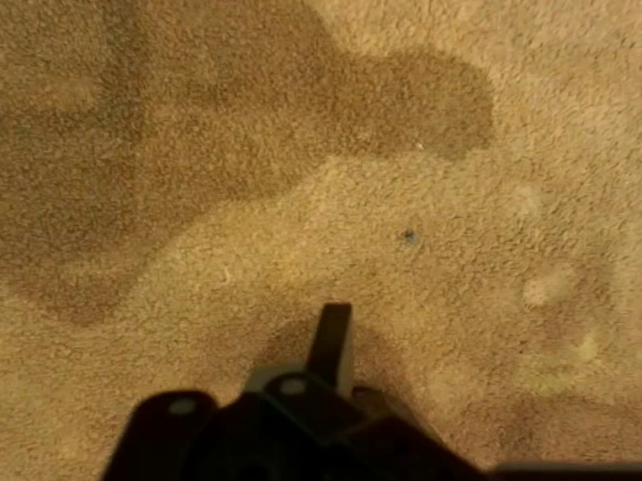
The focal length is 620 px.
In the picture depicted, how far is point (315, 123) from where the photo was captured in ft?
0.966

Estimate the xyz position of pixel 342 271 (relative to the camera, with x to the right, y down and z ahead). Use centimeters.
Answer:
(1.1, 1.5, 30.1)

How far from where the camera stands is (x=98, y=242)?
290 mm

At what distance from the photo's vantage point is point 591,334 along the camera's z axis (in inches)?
12.44

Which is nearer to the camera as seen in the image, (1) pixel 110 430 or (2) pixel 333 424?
(2) pixel 333 424

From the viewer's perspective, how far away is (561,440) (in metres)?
0.318

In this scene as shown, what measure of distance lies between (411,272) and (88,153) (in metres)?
0.156

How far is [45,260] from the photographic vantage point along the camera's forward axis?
0.947 feet

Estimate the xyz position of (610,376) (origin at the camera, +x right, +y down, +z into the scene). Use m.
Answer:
(0.158, 0.074, 0.318)

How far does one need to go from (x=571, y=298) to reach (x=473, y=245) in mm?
63

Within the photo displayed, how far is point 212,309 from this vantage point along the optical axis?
0.297m

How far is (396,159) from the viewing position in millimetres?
299

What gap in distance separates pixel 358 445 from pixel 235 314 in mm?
213

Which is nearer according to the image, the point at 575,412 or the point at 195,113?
the point at 195,113

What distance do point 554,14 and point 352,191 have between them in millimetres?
135

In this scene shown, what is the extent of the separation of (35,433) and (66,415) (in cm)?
1.5

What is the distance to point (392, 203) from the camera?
0.301m

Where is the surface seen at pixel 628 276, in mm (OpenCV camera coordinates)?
(165, 19, 314)

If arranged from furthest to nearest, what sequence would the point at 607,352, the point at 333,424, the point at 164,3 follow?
the point at 607,352 > the point at 164,3 > the point at 333,424

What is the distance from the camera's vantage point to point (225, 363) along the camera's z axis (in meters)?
0.299

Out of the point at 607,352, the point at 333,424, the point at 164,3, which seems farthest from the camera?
the point at 607,352

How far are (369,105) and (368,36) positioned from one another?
32 mm

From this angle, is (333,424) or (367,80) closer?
(333,424)
